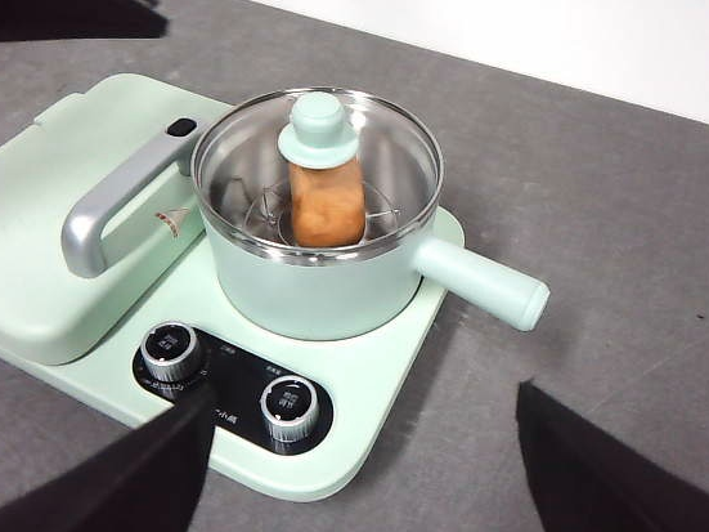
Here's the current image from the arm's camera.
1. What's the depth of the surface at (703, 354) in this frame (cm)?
In camera coordinates, the surface at (703, 354) has a depth of 45.5 centimetres.
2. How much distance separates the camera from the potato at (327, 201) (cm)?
The potato at (327, 201) appears at a camera distance of 36.1 centimetres.
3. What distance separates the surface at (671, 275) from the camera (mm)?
From the lens, the surface at (671, 275) is about 508 millimetres away.
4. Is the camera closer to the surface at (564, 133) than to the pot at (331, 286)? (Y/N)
N
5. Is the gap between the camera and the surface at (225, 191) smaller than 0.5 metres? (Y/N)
Y
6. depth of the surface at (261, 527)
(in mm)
The depth of the surface at (261, 527) is 366 millimetres.
